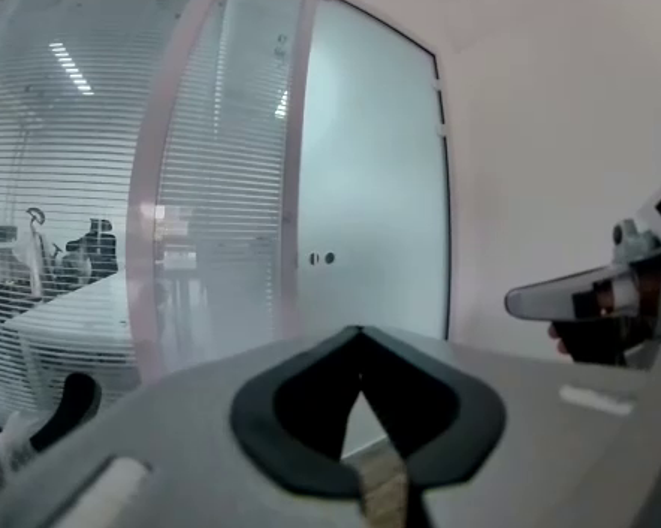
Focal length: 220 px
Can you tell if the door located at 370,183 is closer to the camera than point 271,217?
No
